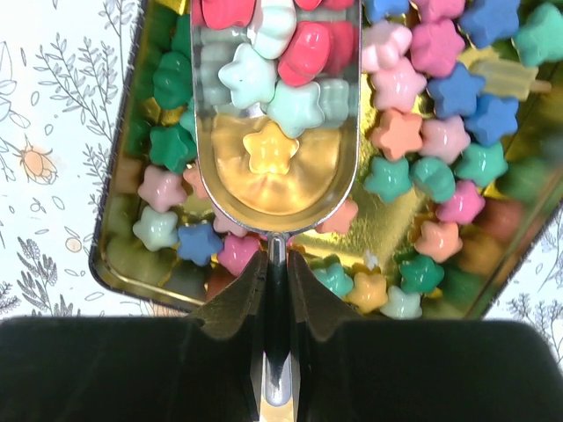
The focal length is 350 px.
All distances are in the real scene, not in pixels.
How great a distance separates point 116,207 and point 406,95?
0.443 feet

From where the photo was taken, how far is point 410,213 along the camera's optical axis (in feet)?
0.608

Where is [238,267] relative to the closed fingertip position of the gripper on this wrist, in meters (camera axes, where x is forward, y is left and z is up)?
(0.031, 0.021, -0.008)

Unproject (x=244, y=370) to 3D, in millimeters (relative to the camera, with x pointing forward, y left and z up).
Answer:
(69, 7, -31)

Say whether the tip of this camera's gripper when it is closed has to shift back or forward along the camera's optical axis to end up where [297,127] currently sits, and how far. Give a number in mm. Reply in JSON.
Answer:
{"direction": "back", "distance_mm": 22}

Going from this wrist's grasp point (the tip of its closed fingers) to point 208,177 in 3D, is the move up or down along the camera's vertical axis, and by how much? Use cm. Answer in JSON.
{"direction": "up", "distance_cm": 3.3}

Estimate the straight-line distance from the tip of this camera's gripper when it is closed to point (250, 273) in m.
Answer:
0.037

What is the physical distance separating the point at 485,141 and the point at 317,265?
103 mm

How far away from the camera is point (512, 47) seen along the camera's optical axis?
0.151 meters

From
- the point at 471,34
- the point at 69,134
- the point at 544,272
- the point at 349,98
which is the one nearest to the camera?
the point at 349,98

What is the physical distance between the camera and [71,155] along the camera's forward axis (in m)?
0.180

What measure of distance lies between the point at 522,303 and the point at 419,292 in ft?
0.251

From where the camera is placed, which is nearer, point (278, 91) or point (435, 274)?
point (278, 91)

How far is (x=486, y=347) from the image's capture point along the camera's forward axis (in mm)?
33

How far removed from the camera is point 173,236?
17.6 cm

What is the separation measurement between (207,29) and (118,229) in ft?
0.306

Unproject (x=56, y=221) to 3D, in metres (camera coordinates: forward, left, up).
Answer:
(0.192, 0.127, -0.003)

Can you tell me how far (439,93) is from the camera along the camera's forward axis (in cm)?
15.1

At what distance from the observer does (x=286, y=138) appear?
12.9 cm

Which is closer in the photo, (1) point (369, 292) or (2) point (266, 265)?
(2) point (266, 265)

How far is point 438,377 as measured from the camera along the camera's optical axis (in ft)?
0.102

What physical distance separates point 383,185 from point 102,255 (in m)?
0.130

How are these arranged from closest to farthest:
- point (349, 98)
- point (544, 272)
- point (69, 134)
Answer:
point (349, 98)
point (69, 134)
point (544, 272)

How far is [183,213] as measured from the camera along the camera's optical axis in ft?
0.594

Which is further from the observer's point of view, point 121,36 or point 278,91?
point 121,36

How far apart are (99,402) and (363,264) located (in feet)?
0.580

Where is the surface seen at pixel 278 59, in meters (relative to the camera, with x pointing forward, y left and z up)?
(0.127, 0.001, 0.058)
